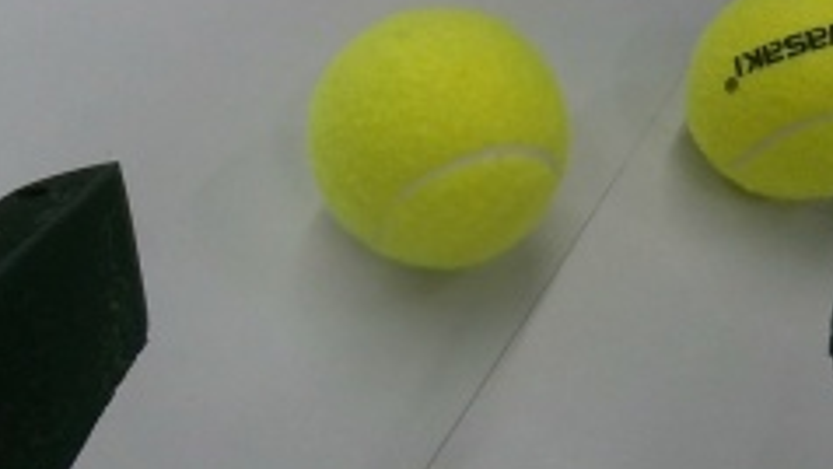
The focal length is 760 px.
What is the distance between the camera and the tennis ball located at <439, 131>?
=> 16.8cm
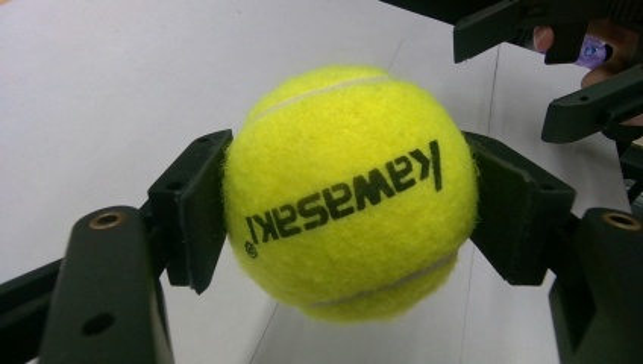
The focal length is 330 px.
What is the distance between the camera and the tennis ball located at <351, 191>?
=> 5.6cm
